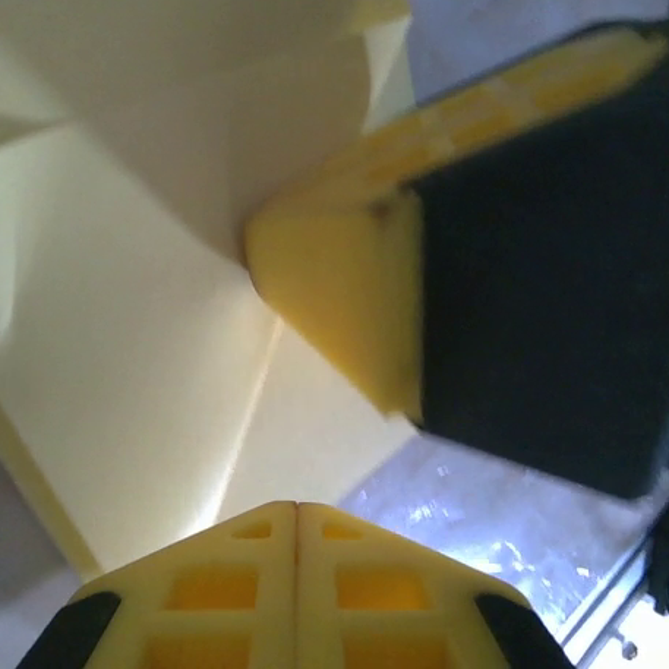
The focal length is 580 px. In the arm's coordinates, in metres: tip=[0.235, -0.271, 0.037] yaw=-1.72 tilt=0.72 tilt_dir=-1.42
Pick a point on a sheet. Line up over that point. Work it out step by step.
Sheet: pixel (111, 347)
Going straight down, the gripper lands at: (223, 479)
Error right in the picture: about -0.020 m
Error up in the picture: about 0.030 m
Picture right, in the arm's axes = (cos(yaw), sin(yaw)) = (cos(-1.72), sin(-1.72)) = (-0.149, -0.989)
Picture up, in the arm's axes = (-sin(yaw), cos(yaw)) = (0.989, -0.149)
Move = error right * picture right + error up * picture up = -0.020 * (-0.149, -0.989) + 0.030 * (0.989, -0.149) = (0.033, 0.015) m
Target = tip + move = (0.235, -0.271) + (0.033, 0.015) = (0.268, -0.256) m
Distance to move = sqrt(0.033^2 + 0.015^2) = 0.036 m
Already lined up (within 0.02 m)? 0.036 >= 0.02, so no
